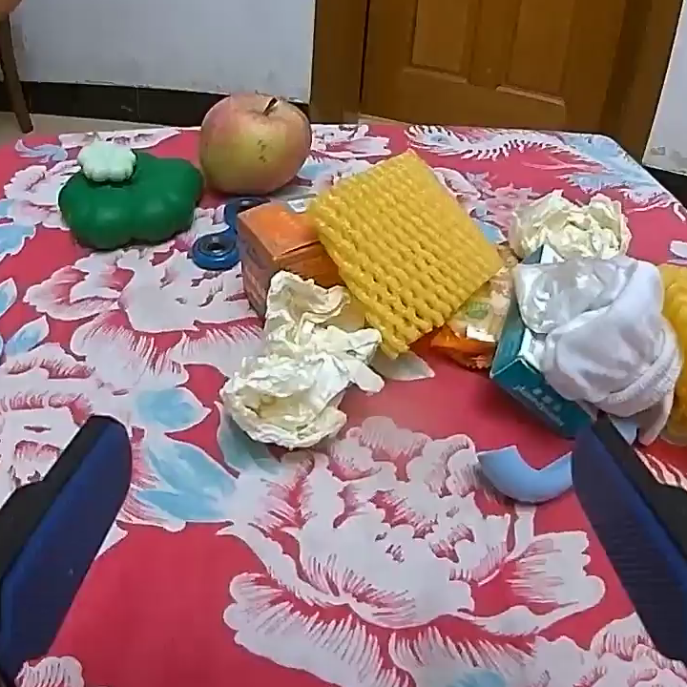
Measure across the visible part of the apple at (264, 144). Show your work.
Real size ≈ 7.2 cm
Edges: (198, 143), (310, 146)
Size in pixels = √((310 - 198)² + (146 - 143)²) = 112 px
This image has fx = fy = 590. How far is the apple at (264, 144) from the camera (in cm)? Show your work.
Depth = focal length · real size / size in pixels = 590 · 7.2 / 112 = 37.9 cm
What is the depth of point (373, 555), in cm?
19.2
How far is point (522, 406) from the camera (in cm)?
25.4
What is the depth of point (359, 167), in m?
0.436
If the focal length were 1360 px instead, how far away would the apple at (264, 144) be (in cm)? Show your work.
Depth = focal length · real size / size in pixels = 1360 · 7.2 / 112 = 87.4 cm
